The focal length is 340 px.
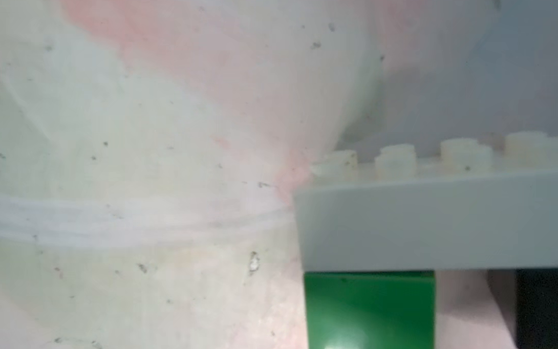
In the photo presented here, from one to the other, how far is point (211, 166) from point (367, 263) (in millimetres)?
68

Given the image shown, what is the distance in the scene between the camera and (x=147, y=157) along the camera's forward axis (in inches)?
5.22

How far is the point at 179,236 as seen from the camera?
134mm

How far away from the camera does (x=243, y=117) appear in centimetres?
11.7

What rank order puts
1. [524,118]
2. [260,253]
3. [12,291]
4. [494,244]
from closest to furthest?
1. [494,244]
2. [524,118]
3. [260,253]
4. [12,291]

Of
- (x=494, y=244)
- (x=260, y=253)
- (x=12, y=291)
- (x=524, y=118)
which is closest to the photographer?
(x=494, y=244)

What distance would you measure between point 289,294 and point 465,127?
0.08 m

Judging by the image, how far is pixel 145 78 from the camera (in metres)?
0.13

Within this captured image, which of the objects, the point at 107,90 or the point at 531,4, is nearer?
the point at 531,4

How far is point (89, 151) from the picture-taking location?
14.1 cm

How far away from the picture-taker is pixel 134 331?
15.2 cm

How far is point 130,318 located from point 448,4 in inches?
6.22

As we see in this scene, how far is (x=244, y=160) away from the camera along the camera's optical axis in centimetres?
12.0

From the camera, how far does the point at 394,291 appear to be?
75mm

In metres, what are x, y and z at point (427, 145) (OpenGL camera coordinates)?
(0.045, 0.008, -0.099)

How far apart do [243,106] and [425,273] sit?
0.07m

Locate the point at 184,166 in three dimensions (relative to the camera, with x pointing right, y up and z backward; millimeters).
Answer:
(-32, 2, -128)

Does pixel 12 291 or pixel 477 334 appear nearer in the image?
pixel 477 334

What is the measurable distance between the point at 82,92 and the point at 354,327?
12.1cm

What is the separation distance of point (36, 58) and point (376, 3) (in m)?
0.12

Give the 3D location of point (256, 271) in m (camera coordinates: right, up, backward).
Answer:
(-0.008, -0.034, -0.126)

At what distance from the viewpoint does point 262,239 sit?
12.3cm
